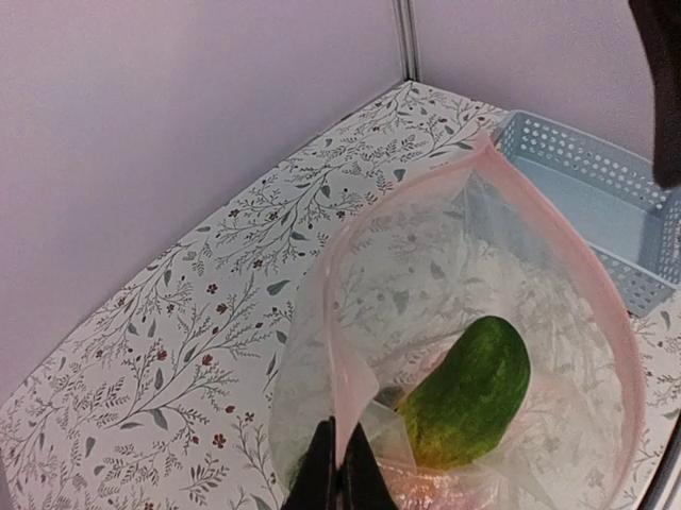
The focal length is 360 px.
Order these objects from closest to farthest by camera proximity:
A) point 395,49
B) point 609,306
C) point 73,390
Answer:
point 609,306 → point 73,390 → point 395,49

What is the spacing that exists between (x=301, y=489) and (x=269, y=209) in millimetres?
523

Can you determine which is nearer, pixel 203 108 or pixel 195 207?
pixel 203 108

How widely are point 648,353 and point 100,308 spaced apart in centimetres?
77.8

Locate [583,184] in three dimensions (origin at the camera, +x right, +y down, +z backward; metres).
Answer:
(0.377, -0.103, -0.463)

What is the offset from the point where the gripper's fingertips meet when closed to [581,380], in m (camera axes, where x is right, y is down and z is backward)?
(0.259, 0.086, -0.217)

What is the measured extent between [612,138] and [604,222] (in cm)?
22.8

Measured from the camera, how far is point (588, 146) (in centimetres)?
41.9

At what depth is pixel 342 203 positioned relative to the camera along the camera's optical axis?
1.768ft

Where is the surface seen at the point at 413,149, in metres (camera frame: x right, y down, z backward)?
(0.127, -0.171, -0.586)

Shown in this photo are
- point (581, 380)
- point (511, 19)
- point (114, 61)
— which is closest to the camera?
point (581, 380)

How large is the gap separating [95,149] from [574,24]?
0.762 metres

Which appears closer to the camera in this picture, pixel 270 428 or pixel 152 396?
pixel 270 428

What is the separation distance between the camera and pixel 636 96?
423mm

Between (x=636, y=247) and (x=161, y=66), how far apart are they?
2.290 ft

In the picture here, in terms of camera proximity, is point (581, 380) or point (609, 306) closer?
point (581, 380)

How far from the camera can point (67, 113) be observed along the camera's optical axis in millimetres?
355

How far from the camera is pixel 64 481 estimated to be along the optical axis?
12.96 inches

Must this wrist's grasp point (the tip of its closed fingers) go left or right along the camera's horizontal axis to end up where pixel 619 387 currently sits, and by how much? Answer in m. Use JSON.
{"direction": "right", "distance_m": 0.303}

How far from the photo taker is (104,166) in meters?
0.429

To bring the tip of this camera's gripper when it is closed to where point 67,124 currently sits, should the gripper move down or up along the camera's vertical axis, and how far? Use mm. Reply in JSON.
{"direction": "up", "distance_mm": 216}

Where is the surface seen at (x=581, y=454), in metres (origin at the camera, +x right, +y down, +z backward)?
(0.238, 0.198, -0.261)

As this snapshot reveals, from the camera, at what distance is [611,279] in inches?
12.67

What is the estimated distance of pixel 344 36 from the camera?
23.72 inches

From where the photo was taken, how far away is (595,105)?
0.500 meters

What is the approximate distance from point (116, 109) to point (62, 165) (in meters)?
0.105

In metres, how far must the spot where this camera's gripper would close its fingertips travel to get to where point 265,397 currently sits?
0.314
